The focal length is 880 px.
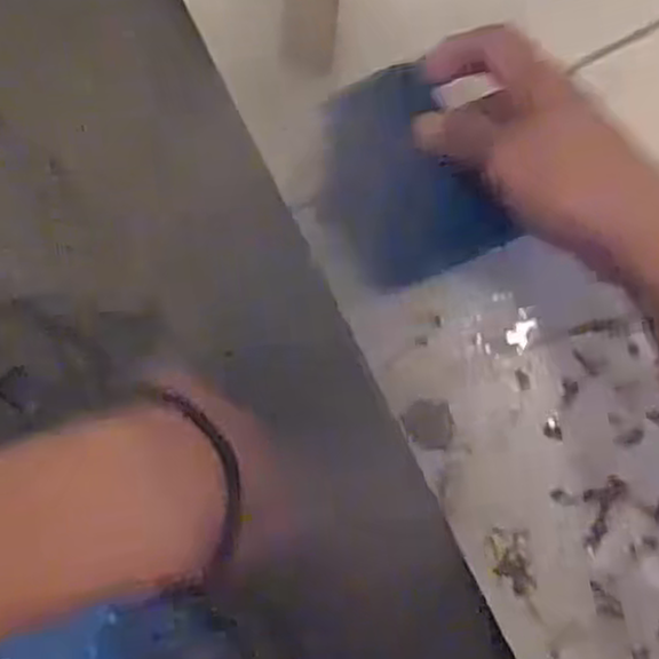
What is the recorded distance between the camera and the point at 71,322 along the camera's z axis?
522mm

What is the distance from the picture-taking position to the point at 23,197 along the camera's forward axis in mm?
534

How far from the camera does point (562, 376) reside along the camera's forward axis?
498mm

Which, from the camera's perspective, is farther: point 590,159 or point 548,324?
point 548,324

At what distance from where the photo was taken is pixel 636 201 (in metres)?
0.35

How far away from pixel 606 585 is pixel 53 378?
336 millimetres

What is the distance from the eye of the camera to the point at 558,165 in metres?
0.38

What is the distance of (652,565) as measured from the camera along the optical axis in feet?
1.61

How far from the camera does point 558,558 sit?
1.630 ft

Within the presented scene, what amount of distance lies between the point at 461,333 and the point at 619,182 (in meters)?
0.16

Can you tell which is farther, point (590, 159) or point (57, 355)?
point (57, 355)

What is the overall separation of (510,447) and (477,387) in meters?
0.04

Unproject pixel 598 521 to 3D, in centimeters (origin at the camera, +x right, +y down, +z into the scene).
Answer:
(15.2, 10.8, 49.7)

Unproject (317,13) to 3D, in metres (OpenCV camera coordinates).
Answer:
(-0.006, -0.184, 0.507)

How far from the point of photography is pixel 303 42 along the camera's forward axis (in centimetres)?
50.8

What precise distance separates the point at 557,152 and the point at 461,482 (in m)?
0.20

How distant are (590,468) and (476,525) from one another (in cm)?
7.2

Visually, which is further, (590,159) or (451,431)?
(451,431)

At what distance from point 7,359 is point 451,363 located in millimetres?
254

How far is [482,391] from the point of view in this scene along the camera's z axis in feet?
1.65

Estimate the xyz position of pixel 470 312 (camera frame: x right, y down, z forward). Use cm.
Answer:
(8.1, -1.0, 50.0)
